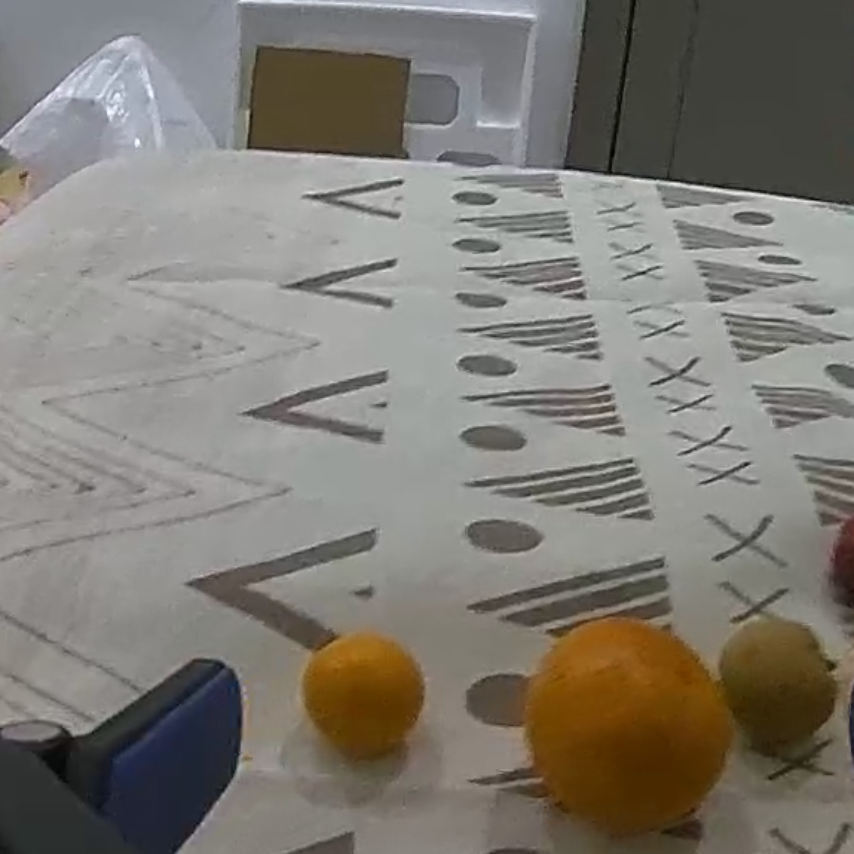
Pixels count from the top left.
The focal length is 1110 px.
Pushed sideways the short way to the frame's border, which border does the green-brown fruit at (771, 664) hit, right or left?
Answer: right
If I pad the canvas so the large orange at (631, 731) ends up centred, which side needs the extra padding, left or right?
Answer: right
